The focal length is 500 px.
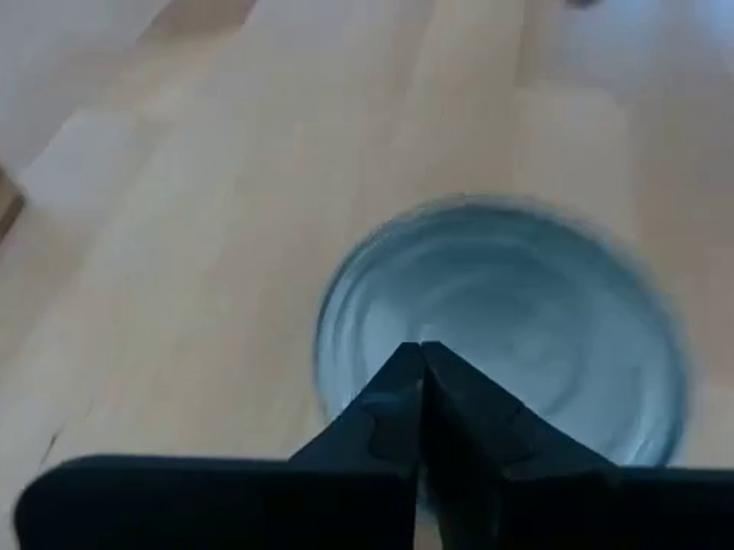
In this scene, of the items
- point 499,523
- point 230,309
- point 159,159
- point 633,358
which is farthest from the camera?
point 159,159

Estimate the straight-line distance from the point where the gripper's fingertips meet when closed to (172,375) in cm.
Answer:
7.8

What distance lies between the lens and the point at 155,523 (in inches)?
1.42

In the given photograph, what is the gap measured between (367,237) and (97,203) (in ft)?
0.338

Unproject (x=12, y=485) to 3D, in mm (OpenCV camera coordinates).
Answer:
(-93, 56, 130)

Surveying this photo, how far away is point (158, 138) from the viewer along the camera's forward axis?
0.204 m

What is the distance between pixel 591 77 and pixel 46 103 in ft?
0.793

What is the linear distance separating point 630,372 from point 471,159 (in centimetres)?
9.7

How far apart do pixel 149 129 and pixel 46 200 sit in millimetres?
49

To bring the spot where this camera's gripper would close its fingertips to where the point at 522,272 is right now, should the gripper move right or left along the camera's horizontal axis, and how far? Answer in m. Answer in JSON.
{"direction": "right", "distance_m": 0.033}

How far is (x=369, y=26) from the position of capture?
244 millimetres

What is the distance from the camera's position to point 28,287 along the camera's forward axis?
0.540ft

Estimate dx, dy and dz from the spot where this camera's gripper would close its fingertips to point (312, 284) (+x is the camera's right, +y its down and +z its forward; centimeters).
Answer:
(-2.9, -1.7, 5.2)

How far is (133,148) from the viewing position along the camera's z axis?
0.201 metres

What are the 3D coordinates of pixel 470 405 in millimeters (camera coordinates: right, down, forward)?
(16, 20, 74)

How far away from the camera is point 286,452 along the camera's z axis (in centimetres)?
13.2

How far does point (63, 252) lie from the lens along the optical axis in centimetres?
17.2

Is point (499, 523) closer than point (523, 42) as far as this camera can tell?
Yes

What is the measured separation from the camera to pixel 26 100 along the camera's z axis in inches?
8.72

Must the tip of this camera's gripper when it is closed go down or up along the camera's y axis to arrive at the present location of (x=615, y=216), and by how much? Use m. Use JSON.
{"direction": "up", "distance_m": 0.041}

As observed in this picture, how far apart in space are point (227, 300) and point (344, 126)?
0.295ft

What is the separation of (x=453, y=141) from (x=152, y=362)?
0.445 ft

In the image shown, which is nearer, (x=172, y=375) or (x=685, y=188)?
(x=172, y=375)

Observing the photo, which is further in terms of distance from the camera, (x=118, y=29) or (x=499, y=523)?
(x=118, y=29)

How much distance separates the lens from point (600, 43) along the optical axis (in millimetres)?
230

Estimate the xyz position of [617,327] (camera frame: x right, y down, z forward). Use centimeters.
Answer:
(6.9, 1.5, 13.5)

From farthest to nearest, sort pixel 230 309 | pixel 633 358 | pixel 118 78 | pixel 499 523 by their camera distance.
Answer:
1. pixel 118 78
2. pixel 230 309
3. pixel 633 358
4. pixel 499 523
